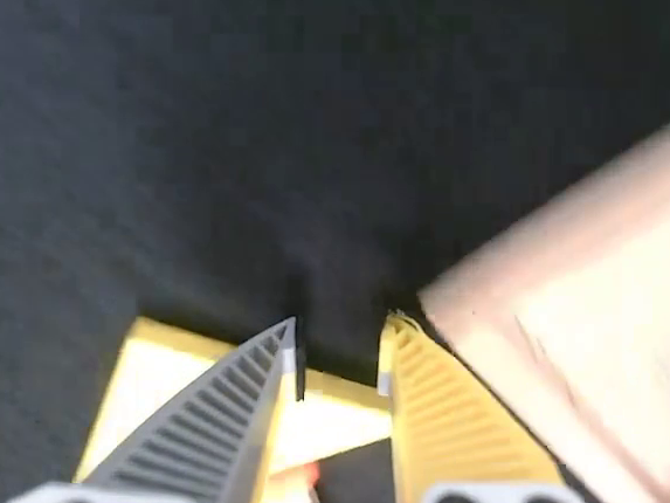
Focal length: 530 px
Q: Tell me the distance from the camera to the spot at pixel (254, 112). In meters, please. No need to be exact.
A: roughly 0.10 m
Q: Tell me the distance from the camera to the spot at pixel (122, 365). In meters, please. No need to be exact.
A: roughly 0.12 m
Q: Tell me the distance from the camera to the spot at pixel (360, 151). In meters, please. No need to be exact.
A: roughly 0.10 m
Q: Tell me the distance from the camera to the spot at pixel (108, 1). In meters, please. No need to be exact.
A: roughly 0.08 m
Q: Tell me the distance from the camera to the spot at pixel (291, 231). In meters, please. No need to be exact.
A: roughly 0.11 m
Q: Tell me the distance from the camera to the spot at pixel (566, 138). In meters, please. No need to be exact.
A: roughly 0.10 m
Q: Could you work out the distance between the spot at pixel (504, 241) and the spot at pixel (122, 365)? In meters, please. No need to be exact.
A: roughly 0.09 m
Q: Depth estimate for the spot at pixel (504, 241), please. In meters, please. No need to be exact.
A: roughly 0.11 m
